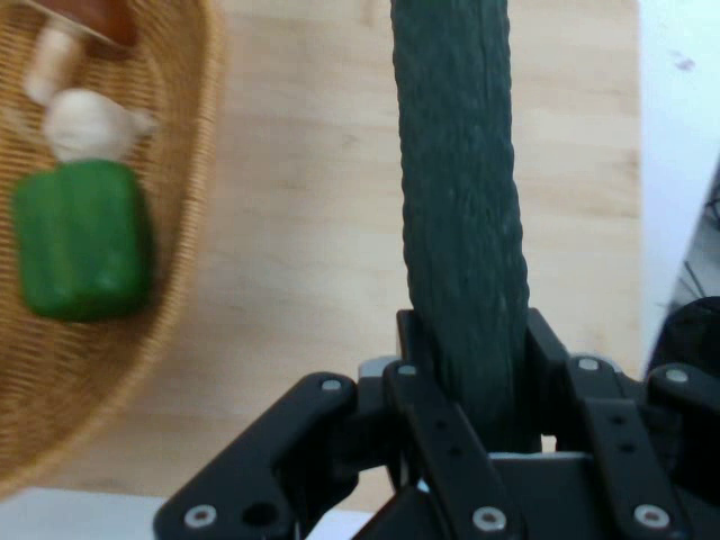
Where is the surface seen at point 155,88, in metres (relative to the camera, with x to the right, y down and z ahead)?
(-0.131, -0.116, 0.437)

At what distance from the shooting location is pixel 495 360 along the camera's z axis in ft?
0.549

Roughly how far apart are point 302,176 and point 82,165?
5.14 inches

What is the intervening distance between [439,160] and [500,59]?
0.030m

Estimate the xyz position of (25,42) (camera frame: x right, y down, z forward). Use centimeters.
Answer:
(-21.4, -14.5, 43.8)

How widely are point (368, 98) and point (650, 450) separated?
371 millimetres

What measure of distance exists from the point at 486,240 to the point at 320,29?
33.7 centimetres

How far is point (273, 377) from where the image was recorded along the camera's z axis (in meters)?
0.397

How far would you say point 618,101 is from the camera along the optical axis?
459 mm

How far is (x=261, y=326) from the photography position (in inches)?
15.95

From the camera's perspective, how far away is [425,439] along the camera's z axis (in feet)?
0.380

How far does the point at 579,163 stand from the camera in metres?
0.445

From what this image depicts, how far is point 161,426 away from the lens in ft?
1.271

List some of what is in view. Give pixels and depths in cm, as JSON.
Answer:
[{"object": "board", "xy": [305, 249], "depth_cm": 41.9}, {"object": "basket", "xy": [192, 169], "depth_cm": 35.2}, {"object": "mushroom", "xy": [68, 34], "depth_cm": 40.2}, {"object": "garlic bulb", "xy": [84, 123], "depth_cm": 38.1}, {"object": "cucumber", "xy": [461, 215], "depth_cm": 16.8}, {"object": "green pepper", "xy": [82, 236], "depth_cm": 34.4}]

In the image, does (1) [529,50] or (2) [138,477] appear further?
(1) [529,50]

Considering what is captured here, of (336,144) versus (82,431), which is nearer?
(82,431)

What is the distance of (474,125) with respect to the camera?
0.168 metres

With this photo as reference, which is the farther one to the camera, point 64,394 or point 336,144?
point 336,144
